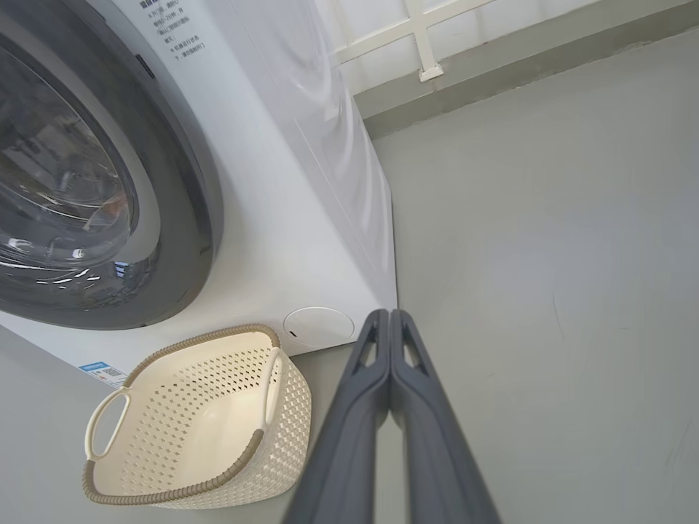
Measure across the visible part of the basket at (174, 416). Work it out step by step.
True size ≈ 30.6 cm
Endpoints: (91, 416), (309, 416)
Apparent size = 309 - 91 = 218 px
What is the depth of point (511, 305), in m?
0.504
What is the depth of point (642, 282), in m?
0.447
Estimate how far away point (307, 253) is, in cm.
42.2
